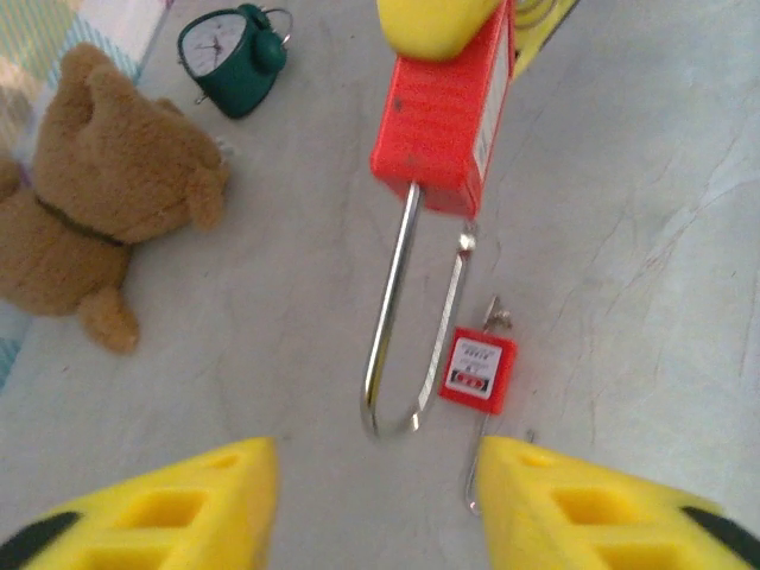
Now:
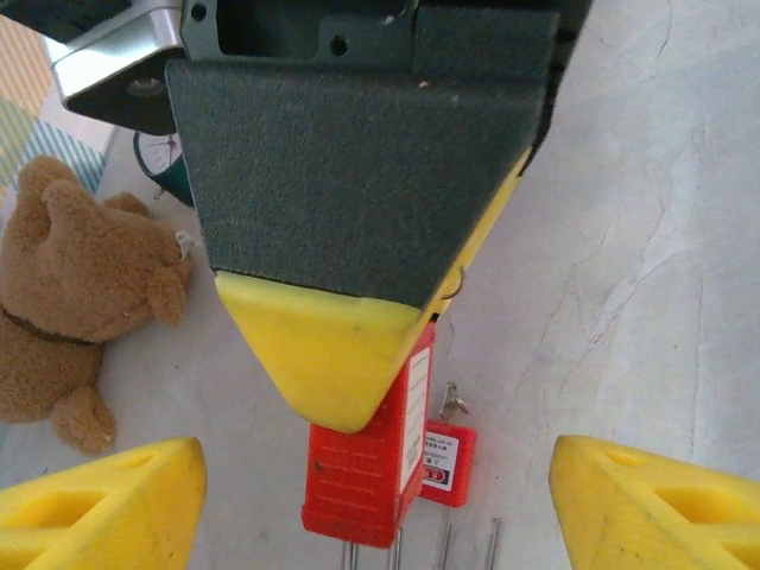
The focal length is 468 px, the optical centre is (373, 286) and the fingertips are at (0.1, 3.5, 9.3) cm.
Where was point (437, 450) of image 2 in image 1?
[478, 359]
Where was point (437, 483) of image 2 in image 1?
[475, 391]
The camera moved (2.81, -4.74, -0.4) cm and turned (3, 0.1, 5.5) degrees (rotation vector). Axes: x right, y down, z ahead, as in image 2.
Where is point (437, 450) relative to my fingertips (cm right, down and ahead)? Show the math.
In image 1: (478, 359)
Lens distortion: small
With the camera's turn undone = (478, 359) rotated by (-3, -0.1, -5.5) degrees = (486, 374)
Shift in y = 374 - 450 = -76 px
Pixels from centre = 374 - 286 = 88 px
Depth = (focal length * move down - pixels from centre * move ahead) / shift = (468 * (-4.74) - 88 * (-0.4)) / (-76) = (-2218.32 - (-35.2)) / (-76) = -2183.12 / (-76) = 28.7 cm
Right of the camera = (x - centre x) * depth / focal length = (437 - 373) * 28.7 / 468 = 3.9 cm
Down from the camera = (y - centre y) * depth / focal length = (450 - 286) * 28.7 / 468 = 10.1 cm
Offset = (right, down, depth) - fingertips = (3.9, 10.1, 28.7) - (0.1, 3.5, 9.3) = (3.8, 6.6, 19.4) cm
Between the fingers? no
